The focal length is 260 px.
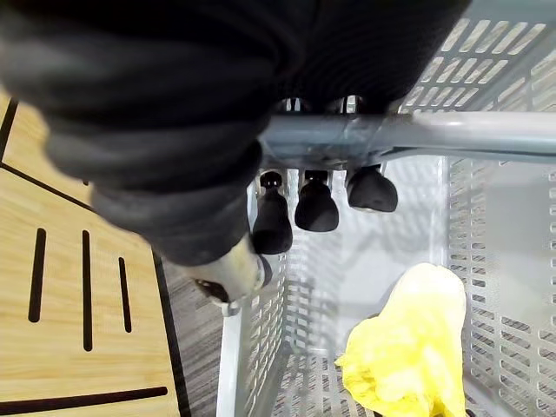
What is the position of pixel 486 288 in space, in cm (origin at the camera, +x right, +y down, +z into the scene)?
(20.5, 6.7, 25.1)

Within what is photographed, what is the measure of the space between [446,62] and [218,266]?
247 mm

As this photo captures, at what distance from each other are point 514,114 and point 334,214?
71mm

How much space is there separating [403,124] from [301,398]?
260mm

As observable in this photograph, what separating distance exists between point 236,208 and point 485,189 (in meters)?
0.27

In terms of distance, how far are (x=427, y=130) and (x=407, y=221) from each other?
10.42 inches

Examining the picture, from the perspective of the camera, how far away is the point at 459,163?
0.28 meters

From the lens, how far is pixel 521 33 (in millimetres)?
178

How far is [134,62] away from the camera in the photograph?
3.8cm

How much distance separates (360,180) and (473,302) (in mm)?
251

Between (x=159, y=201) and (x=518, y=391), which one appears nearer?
(x=159, y=201)

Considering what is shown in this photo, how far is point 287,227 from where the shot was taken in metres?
0.12

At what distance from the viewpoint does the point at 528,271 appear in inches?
8.16

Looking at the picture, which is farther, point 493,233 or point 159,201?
point 493,233

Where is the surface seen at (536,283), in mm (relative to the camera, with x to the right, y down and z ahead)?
(205, 51, 202)

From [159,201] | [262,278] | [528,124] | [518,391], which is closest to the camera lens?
[159,201]

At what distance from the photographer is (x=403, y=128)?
0.08 meters

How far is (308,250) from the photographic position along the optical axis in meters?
0.33

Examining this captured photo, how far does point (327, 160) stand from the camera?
9.0cm

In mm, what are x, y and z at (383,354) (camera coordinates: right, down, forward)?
(86, 105, 202)

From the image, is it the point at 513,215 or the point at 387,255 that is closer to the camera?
the point at 513,215

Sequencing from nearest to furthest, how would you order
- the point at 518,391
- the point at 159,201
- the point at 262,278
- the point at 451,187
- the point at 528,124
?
1. the point at 159,201
2. the point at 528,124
3. the point at 262,278
4. the point at 518,391
5. the point at 451,187

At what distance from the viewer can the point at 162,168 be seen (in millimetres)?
47
